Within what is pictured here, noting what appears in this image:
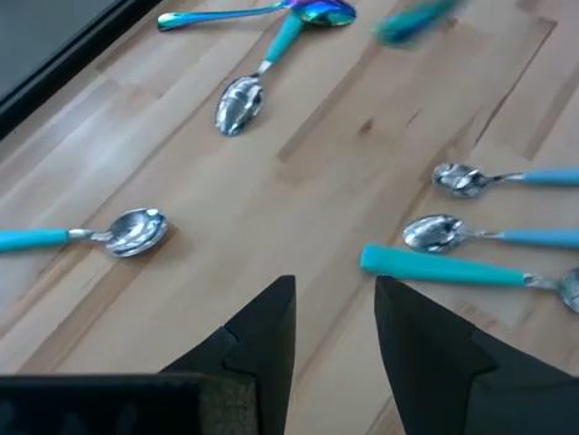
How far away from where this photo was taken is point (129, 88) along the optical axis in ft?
1.283

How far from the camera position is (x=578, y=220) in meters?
0.288

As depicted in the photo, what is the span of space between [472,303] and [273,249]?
0.484ft

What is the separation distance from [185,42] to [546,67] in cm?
34.2

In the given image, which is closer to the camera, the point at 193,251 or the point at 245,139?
the point at 193,251

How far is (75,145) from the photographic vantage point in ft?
1.213

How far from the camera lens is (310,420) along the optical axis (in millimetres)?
255

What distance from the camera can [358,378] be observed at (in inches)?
10.31

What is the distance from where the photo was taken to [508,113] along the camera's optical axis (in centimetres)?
33.3

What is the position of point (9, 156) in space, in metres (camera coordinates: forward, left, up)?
(0.373, 0.258, 0.056)

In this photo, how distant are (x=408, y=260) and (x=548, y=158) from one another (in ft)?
0.485

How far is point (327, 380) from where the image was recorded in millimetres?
264

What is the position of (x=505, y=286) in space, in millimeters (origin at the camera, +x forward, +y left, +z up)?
(275, -152, -48)

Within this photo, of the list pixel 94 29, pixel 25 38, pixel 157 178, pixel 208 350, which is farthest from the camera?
pixel 25 38

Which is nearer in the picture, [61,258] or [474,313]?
[474,313]

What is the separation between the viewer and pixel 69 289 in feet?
1.022

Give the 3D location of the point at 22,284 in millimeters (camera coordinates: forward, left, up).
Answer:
(318, 211, -53)

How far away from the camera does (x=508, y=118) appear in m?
0.332

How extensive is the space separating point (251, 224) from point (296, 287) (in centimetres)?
6.3

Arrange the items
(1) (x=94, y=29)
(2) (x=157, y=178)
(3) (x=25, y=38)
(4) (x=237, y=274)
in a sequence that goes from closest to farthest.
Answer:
(4) (x=237, y=274), (2) (x=157, y=178), (1) (x=94, y=29), (3) (x=25, y=38)

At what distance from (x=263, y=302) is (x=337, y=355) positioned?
0.660ft

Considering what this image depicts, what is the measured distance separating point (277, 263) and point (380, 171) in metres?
0.113

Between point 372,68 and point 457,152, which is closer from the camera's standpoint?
point 457,152
